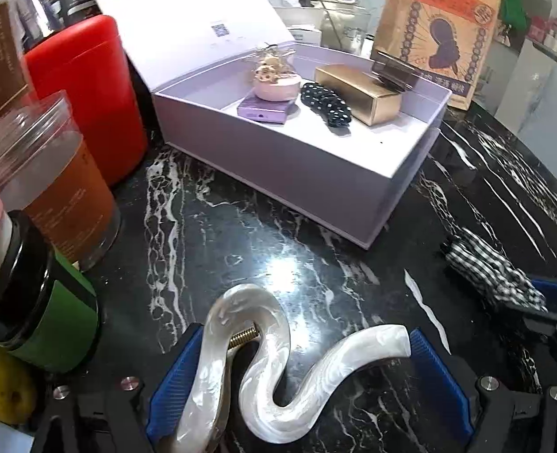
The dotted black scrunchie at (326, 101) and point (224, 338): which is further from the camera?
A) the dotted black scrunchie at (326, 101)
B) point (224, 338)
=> A)
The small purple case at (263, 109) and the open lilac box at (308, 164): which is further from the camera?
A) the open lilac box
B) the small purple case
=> B)
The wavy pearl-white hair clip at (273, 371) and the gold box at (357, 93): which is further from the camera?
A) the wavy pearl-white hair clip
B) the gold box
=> B)
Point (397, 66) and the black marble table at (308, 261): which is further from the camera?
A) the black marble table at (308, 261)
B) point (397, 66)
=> B)
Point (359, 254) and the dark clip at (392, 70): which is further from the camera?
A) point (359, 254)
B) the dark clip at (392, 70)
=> B)
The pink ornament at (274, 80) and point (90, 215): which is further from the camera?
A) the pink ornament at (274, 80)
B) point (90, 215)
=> A)
